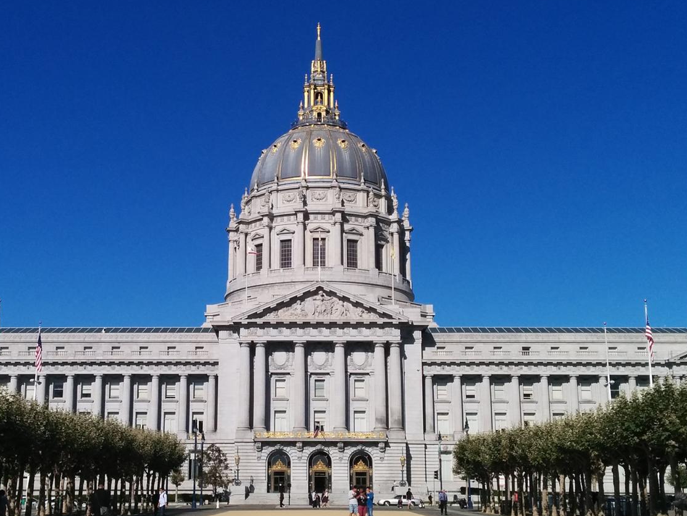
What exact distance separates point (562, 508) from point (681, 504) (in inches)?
904

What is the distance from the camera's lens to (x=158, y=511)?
233 feet

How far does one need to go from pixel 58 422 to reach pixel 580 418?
3230cm

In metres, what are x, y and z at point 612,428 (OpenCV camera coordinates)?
(14.07, 8.93, 55.40)

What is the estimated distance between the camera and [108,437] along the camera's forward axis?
234ft

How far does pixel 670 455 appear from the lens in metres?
51.4

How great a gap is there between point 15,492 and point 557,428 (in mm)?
34497

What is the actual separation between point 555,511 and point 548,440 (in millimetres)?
7360

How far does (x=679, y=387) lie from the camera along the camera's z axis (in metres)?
53.4

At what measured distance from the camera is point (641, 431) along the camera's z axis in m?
52.6

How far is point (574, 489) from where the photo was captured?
7078cm

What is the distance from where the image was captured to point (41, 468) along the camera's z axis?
201ft

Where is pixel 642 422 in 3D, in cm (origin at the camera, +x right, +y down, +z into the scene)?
(1481, 814, 5249)

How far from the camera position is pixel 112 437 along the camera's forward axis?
72364 mm

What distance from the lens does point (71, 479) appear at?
6958cm

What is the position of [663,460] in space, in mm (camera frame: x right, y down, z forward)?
(16315, 10356, 54248)
